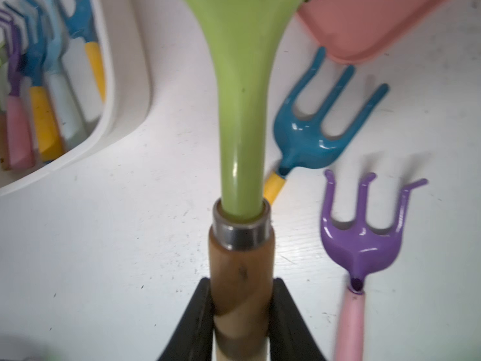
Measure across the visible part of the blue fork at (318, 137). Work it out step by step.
Actual size ≈ 7.0 cm
Edges: (278, 111), (341, 152)
Apparent size = √((341 − 278)² + (152 − 111)²) = 75 px
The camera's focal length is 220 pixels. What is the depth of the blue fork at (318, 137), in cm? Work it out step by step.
Distance = focal length × actual size / apparent size = 220 × 7.0 / 75 = 20.5 cm
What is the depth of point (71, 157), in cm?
21.1
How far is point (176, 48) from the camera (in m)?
0.253
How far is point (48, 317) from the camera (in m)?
0.380
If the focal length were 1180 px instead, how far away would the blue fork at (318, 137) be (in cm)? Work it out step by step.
Distance = focal length × actual size / apparent size = 1180 × 7.0 / 75 = 110.1 cm
